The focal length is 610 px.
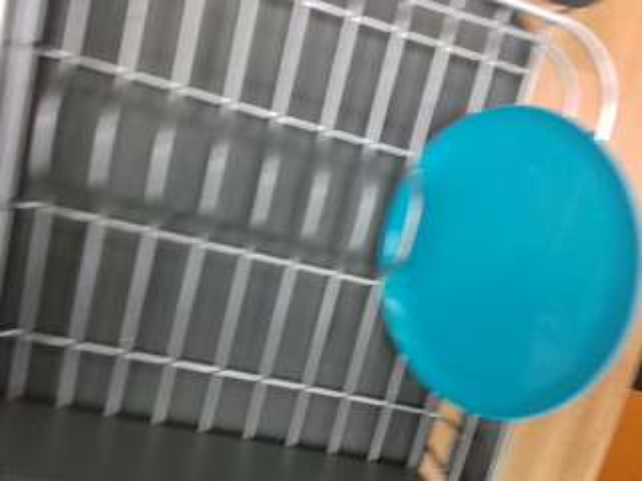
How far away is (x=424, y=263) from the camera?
399mm

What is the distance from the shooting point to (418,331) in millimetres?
395

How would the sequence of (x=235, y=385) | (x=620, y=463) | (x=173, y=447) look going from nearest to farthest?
1. (x=173, y=447)
2. (x=235, y=385)
3. (x=620, y=463)

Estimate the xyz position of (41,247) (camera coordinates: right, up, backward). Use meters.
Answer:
(-0.181, -0.005, -0.385)

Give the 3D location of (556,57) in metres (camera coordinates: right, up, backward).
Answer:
(0.159, 0.129, -0.436)

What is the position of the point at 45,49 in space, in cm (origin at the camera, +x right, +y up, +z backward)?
(-16.5, 11.0, -35.7)

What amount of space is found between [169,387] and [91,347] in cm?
5.7

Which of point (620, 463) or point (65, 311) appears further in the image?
point (620, 463)

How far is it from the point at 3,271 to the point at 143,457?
144 mm

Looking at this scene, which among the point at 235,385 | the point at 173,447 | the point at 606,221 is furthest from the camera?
the point at 235,385

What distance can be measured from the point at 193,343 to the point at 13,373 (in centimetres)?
11.3

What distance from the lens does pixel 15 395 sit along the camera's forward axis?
1.293 ft

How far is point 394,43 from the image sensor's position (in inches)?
15.69

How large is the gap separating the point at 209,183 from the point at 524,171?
0.593ft

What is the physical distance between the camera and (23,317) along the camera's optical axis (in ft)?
1.280

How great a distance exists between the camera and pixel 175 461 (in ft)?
1.185

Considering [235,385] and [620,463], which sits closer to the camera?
[235,385]

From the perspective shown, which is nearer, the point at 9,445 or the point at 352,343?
the point at 9,445

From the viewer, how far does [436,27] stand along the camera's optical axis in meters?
0.406

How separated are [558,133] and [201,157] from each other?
0.710 ft

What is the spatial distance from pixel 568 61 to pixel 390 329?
0.232 metres

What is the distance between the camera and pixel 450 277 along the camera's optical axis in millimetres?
385

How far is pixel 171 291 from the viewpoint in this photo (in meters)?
0.408
